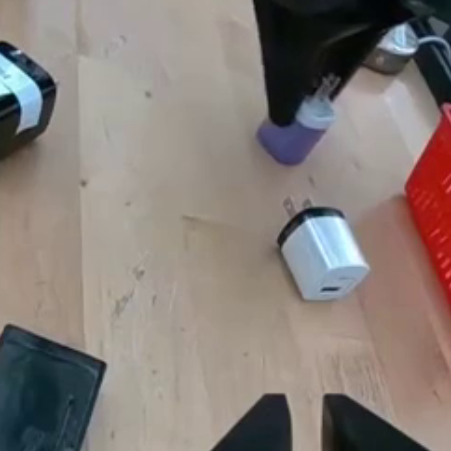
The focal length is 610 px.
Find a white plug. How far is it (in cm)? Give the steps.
Location: (319, 246)
Edges: (301, 209), (342, 295)
Size in pixels = √((342 − 301)² + (295 − 209)²) = 95 px
True size ≈ 4.5 cm
Distance from the camera = focal length × true size ÷ size in pixels = 610 × 4.5 ÷ 95 = 28.9 cm
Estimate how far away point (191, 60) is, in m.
0.358
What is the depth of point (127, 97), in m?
0.309
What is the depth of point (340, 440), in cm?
8.6
